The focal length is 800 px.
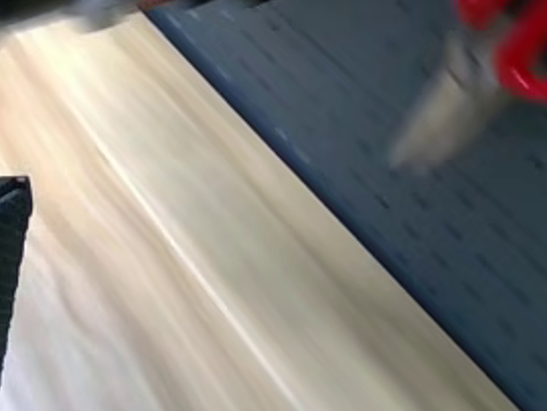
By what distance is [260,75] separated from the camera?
526mm

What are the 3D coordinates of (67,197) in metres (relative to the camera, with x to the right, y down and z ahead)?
(-0.129, -0.005, 0.497)

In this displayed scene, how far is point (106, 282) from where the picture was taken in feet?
1.495

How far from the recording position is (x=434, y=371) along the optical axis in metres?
0.437

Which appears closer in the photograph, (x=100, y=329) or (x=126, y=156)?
(x=100, y=329)

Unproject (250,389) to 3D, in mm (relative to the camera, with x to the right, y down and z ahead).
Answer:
(-13, 94, 420)

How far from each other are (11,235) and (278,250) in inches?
15.35

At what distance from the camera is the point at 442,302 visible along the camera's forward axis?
452 millimetres

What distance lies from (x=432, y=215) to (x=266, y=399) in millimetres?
128

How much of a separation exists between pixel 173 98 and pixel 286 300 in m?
0.189

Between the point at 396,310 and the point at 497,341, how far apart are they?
0.059 m

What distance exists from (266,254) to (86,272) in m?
0.106

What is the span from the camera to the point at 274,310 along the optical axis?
454 millimetres

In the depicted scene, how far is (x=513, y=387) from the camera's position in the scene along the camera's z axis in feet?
1.403

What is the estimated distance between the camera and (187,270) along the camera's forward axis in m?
0.467

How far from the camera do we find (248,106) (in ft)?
1.819

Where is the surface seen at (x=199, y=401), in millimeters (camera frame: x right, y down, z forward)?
(-38, 98, 412)

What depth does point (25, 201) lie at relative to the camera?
101mm

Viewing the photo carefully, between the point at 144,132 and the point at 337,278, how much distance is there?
17.0 cm
